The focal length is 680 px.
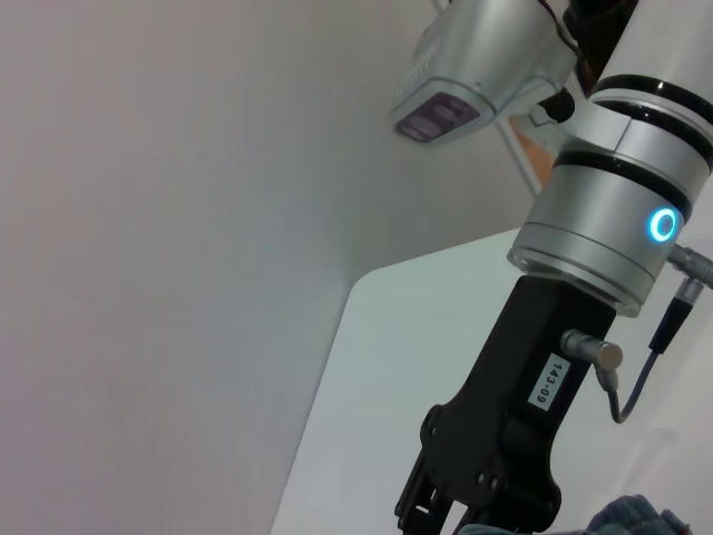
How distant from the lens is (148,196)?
1.620ft

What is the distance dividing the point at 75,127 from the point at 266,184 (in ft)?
0.615

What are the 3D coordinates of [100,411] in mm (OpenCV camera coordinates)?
(-155, 88, 428)

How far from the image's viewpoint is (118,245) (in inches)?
18.27

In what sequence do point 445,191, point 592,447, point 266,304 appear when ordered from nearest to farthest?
point 592,447 → point 266,304 → point 445,191

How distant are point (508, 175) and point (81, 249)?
82.7cm

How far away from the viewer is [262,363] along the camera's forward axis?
0.562 metres

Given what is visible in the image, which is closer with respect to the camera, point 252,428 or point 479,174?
point 252,428

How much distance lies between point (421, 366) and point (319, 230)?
170mm

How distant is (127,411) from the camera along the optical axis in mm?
444

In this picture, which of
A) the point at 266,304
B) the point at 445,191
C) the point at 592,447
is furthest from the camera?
the point at 445,191

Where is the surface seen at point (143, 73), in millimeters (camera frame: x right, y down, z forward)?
(-153, -148, 510)

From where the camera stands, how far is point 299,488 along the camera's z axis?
1.865 ft

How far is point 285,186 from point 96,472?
30.7 centimetres

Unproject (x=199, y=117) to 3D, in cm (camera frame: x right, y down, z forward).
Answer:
(-12.1, -12.4, 55.1)

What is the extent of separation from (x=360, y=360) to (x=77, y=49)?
353 mm

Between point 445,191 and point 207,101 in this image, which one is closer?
point 207,101

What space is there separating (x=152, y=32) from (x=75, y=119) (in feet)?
0.367

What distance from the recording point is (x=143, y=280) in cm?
47.6

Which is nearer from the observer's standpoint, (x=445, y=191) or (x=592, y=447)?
(x=592, y=447)

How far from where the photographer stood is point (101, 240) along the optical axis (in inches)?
17.87

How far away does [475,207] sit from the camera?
3.245 feet

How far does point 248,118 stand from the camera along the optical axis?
1.973 ft
